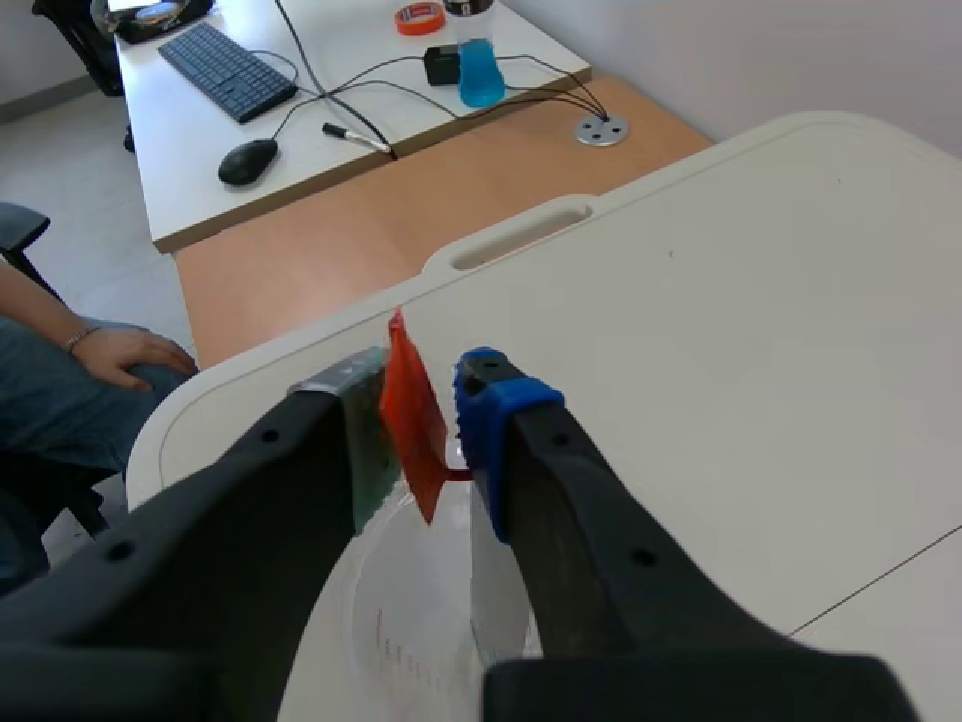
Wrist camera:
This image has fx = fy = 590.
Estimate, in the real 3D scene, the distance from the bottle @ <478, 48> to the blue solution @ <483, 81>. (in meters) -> 0.045 m
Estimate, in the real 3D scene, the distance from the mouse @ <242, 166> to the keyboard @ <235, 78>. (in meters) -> 0.285 m
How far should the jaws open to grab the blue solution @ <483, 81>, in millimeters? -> 58 mm
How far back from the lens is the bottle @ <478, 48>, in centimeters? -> 83.9 cm
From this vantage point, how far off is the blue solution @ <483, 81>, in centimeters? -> 86.3 cm
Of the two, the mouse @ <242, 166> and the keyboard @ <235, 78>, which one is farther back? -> the keyboard
